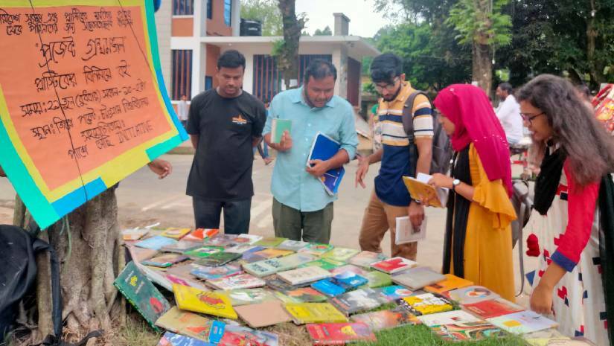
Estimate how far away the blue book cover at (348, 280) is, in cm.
246.9
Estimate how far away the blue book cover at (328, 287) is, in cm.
237.7
